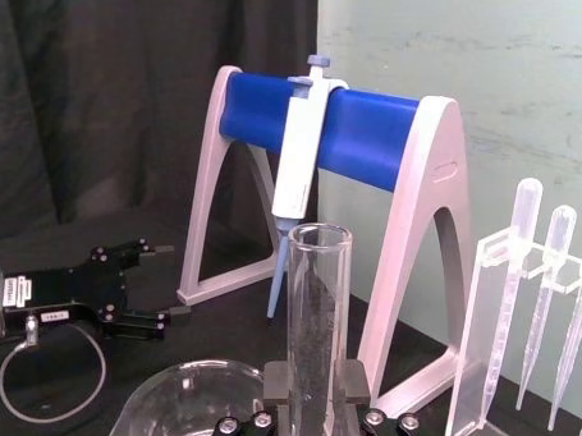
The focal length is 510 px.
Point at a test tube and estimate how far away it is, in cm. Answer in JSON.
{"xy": [317, 381], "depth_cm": 14.1}
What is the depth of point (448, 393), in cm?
47.1
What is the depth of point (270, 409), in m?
0.144
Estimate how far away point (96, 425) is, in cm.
44.2
